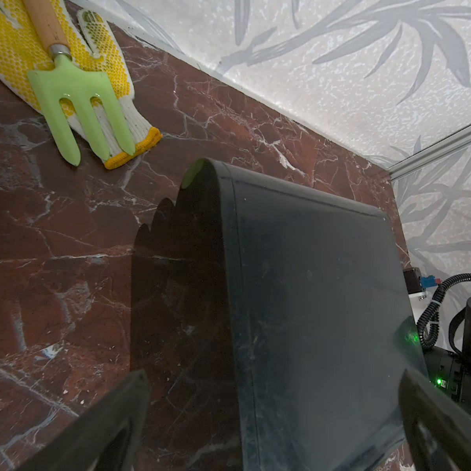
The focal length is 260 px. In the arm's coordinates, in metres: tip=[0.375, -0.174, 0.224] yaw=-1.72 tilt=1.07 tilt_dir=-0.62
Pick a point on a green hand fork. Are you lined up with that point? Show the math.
Green hand fork: at (73, 84)
Going straight down, the gripper lands at: (125, 371)
Gap right in the picture ≈ -0.105 m
Gap up in the picture ≈ 0.247 m
Picture right, in the arm's axes = (cos(yaw), sin(yaw)) = (cos(-1.72), sin(-1.72)) = (-0.149, -0.989)
Picture up, in the arm's axes = (-sin(yaw), cos(yaw)) = (0.989, -0.149)
Move = gap right × picture right + gap up × picture up = -0.105 × (-0.149, -0.989) + 0.247 × (0.989, -0.149) = (0.260, 0.067) m
New position = tip + move = (0.375, -0.174) + (0.260, 0.067) = (0.635, -0.107) m
Length of the move = √(0.260² + 0.067²) = 0.268 m
Lined up (within 0.02 m)? 0.268 ≥ 0.02, so no
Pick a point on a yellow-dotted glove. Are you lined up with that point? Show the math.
Yellow-dotted glove: at (15, 54)
Going straight down, the gripper lands at: (125, 371)
Gap right in the picture ≈ -0.151 m
Gap up in the picture ≈ 0.253 m
Picture right, in the arm's axes = (cos(yaw), sin(yaw)) = (cos(-1.72), sin(-1.72)) = (-0.149, -0.989)
Picture up, in the arm's axes = (-sin(yaw), cos(yaw)) = (0.989, -0.149)
Move = gap right × picture right + gap up × picture up = -0.151 × (-0.149, -0.989) + 0.253 × (0.989, -0.149) = (0.273, 0.112) m
New position = tip + move = (0.375, -0.174) + (0.273, 0.112) = (0.648, -0.062) m
Length of the move = √(0.273² + 0.112²) = 0.295 m
Lined up (within 0.02 m)? 0.295 ≥ 0.02, so no
